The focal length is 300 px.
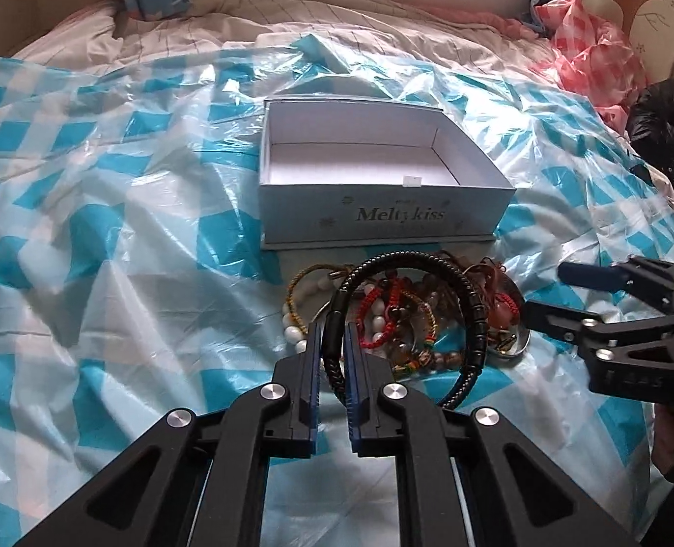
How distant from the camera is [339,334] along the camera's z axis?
11.9 cm

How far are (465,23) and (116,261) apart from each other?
1.24 meters

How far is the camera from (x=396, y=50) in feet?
1.59

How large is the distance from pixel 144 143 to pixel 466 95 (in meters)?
0.47

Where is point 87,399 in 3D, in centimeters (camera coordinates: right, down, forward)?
(-14.0, 7.5, 11.7)

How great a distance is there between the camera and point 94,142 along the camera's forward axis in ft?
0.78

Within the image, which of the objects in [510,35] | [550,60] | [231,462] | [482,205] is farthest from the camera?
[510,35]

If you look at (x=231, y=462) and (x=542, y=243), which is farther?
(x=542, y=243)

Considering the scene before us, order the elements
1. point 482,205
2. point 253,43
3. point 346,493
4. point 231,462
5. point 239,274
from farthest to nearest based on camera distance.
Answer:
1. point 253,43
2. point 482,205
3. point 239,274
4. point 346,493
5. point 231,462

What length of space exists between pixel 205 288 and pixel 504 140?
1.168ft

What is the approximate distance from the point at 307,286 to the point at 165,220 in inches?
3.99

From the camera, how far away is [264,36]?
41.2 cm

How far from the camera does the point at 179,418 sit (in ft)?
0.21

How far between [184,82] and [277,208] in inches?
13.29

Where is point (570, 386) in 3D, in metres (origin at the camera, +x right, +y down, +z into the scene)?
(0.161, 0.081, 0.152)

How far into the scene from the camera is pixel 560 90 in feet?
1.77

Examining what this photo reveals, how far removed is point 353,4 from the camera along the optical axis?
63.9 cm

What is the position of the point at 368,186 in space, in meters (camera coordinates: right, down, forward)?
(0.018, -0.048, 0.164)

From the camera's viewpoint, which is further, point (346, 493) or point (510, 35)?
point (510, 35)

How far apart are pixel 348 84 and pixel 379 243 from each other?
0.972 ft

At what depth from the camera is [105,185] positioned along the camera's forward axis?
16.6cm

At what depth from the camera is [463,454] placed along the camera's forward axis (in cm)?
6.6

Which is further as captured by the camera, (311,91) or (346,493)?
(311,91)
